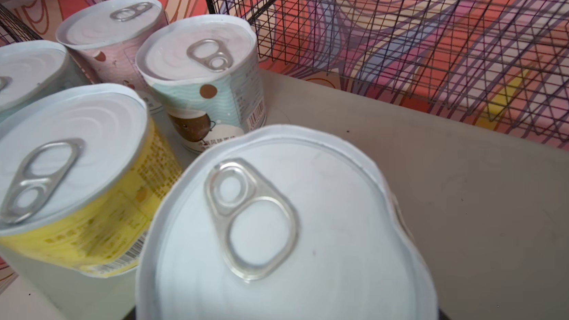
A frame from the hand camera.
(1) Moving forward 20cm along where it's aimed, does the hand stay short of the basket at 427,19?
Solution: yep
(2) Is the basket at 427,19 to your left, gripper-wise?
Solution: nope
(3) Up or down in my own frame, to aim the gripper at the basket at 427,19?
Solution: up
